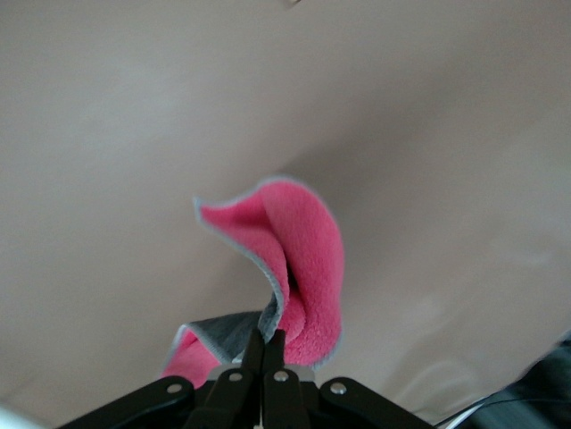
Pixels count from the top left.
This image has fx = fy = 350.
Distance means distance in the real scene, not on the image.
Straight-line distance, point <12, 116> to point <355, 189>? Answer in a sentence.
They're about 47.8 cm apart.

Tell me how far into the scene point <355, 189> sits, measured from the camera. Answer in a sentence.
Point <355, 189> sits about 55.5 cm away.

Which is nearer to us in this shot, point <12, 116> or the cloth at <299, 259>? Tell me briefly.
Closer: the cloth at <299, 259>

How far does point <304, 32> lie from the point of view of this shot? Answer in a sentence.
The camera is 48.3 cm from point <304, 32>.

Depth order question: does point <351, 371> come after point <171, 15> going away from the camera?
yes

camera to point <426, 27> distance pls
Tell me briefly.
Looks like 51.8 cm.

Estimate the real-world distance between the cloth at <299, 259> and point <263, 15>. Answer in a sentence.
That's roughly 40.4 cm.

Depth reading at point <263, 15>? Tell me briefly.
46.6 cm or so.

